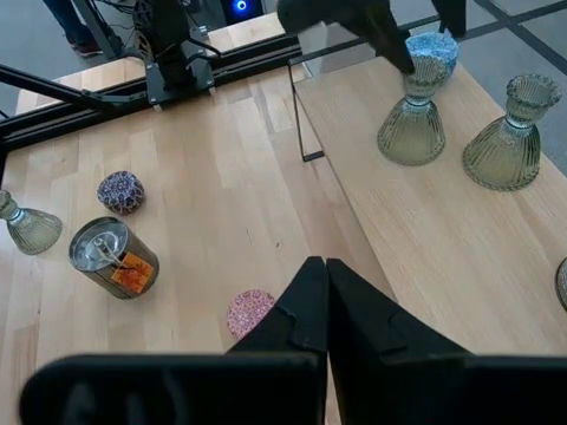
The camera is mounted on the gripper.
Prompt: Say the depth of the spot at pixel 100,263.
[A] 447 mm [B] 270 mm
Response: A

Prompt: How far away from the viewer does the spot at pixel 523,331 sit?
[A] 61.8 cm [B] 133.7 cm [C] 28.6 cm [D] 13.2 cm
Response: C

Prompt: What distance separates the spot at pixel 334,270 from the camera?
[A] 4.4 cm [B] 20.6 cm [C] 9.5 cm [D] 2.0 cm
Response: C

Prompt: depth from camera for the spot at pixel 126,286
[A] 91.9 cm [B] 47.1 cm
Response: B

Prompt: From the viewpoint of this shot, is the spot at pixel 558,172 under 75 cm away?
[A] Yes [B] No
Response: A

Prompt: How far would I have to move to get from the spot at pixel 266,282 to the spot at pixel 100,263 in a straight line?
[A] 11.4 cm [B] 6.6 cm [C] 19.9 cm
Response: C

